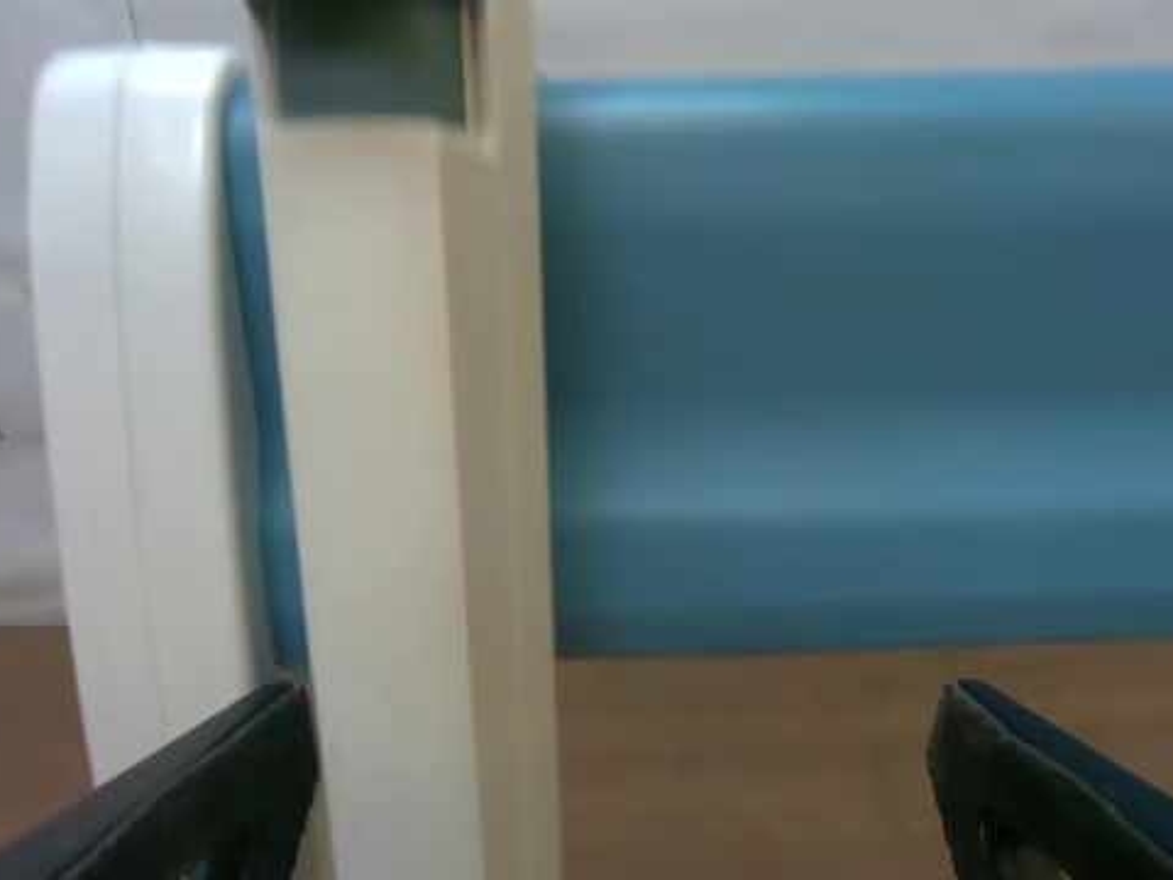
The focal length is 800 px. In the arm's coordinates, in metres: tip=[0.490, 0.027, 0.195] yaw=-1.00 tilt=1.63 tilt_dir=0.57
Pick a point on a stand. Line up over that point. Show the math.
Stand: pixel (140, 367)
Spot straight below the gripper: (623, 690)
Gap right in the picture ~ -0.053 m
Gap up in the picture ~ 0.006 m
Picture right, in the arm's axes = (cos(yaw), sin(yaw)) = (cos(-1.00), sin(-1.00)) = (0.540, -0.841)
Picture up, in the arm's axes = (-sin(yaw), cos(yaw)) = (0.841, 0.540)
Move = gap right * picture right + gap up * picture up = -0.053 * (0.540, -0.841) + 0.006 * (0.841, 0.540) = (-0.024, 0.048) m
Target = tip + move = (0.490, 0.027) + (-0.024, 0.048) = (0.466, 0.075) m
Length of the move = sqrt((-0.024)**2 + 0.048**2) = 0.054 m
Already lined up (within 0.02 m)? 0.054 >= 0.02, so no
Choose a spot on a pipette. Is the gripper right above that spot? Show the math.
Pipette: pixel (419, 465)
Spot straight below the gripper: (623, 690)
Gap right in the picture ~ -0.019 m
Gap up in the picture ~ -0.009 m, ignoring height (the point only appears above the landing spot because of the viewpoint)
Picture right, in the arm's axes = (cos(yaw), sin(yaw)) = (cos(-1.00), sin(-1.00)) = (0.540, -0.841)
Picture up, in the arm's axes = (-sin(yaw), cos(yaw)) = (0.841, 0.540)
Move = gap right * picture right + gap up * picture up = -0.019 * (0.540, -0.841) + (-0.009) * (0.841, 0.540) = (-0.018, 0.011) m
Target = tip + move = (0.490, 0.027) + (-0.018, 0.011) = (0.472, 0.038) m
Length of the move = sqrt((-0.018)**2 + 0.011**2) = 0.021 m
Lined up (within 0.02 m)? 0.021 >= 0.02, so no
